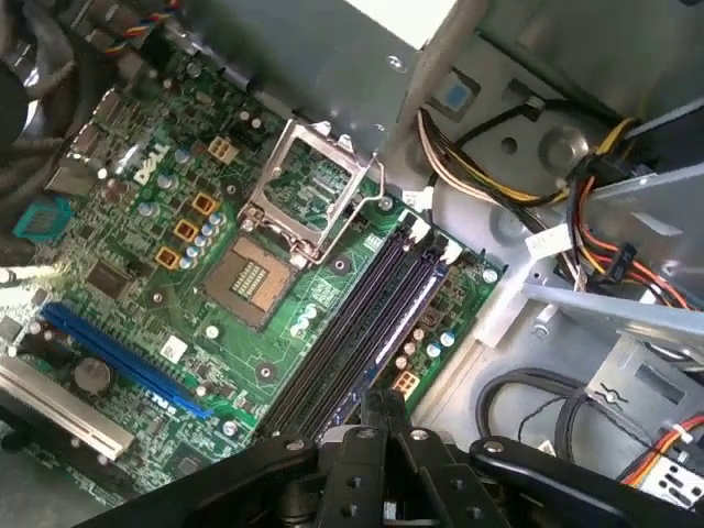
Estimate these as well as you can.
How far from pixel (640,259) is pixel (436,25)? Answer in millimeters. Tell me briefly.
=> They're about 194 millimeters apart.
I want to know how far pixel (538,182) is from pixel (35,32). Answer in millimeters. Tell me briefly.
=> I get 248 millimeters.
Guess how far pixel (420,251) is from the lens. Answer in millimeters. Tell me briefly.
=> It's about 241 millimeters away.
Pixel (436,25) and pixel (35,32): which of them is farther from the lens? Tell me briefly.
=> Pixel (35,32) is the farther one.
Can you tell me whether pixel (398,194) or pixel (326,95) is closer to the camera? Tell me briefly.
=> Pixel (326,95) is nearer the lens.
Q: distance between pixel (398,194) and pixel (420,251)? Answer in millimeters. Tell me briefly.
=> Close to 38 millimeters.
